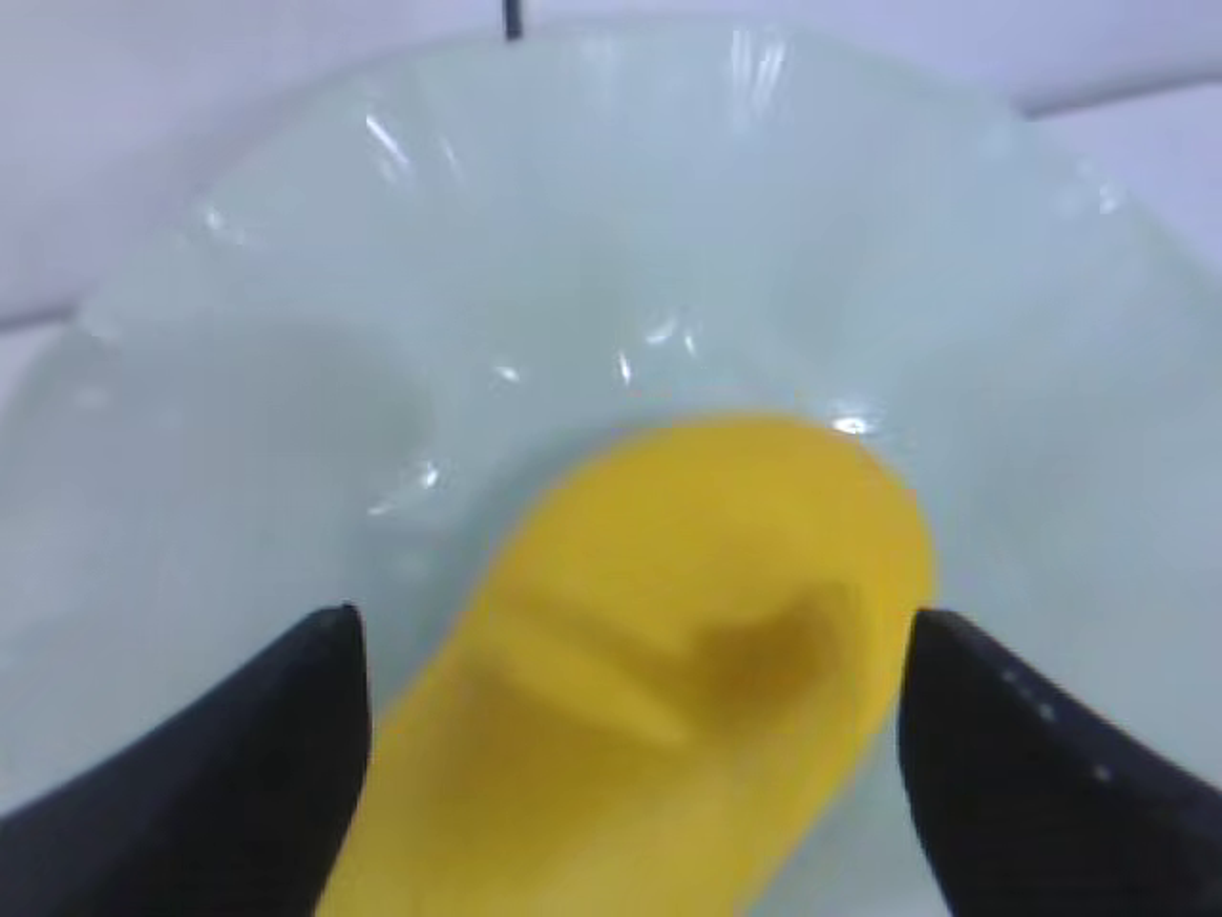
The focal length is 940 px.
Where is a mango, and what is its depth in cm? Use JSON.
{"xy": [669, 650], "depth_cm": 13.6}
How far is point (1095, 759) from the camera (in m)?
0.083
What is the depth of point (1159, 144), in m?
0.235
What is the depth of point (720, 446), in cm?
15.8
